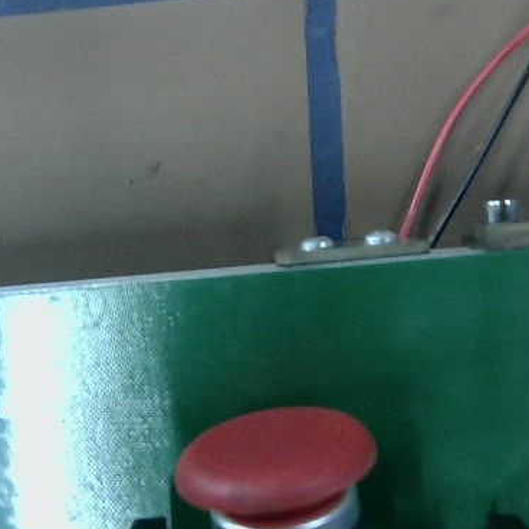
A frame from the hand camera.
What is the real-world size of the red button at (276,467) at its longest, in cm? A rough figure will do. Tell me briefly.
The overall length of the red button at (276,467) works out to 4 cm.
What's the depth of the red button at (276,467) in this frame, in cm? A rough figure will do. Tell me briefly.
In camera coordinates, the red button at (276,467) has a depth of 13 cm.
